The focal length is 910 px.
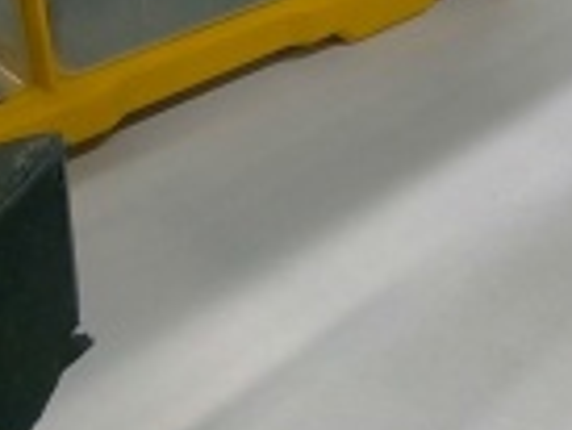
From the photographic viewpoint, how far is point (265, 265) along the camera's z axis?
26.5cm

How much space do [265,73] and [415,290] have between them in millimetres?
134

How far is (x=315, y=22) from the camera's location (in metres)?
0.355

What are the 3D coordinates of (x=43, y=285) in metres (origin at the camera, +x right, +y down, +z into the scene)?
(-0.022, 0.006, 0.086)

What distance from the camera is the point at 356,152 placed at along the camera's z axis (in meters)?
0.311

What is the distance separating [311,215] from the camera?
284 millimetres

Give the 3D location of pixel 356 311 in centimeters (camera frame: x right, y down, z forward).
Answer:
(2.0, 2.6, 25.0)

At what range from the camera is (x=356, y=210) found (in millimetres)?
285

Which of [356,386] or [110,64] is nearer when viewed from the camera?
[356,386]

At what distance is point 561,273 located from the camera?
259 mm

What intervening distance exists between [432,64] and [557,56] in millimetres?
54

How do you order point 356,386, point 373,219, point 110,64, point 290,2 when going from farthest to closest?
point 290,2 > point 110,64 > point 373,219 > point 356,386

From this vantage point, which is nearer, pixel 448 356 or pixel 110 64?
pixel 448 356

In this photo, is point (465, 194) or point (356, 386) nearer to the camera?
point (356, 386)

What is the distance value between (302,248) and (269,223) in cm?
1.6

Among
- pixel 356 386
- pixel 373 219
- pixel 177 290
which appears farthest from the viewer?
pixel 373 219

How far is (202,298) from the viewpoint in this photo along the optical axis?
10.06 inches

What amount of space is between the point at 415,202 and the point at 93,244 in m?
0.099

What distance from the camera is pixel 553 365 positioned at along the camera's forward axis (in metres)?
0.232

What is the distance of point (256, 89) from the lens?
0.344 meters

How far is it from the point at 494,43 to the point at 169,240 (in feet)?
0.580

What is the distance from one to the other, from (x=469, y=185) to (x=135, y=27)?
0.417ft

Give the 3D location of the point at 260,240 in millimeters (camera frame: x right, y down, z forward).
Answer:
(-7, 7, 275)
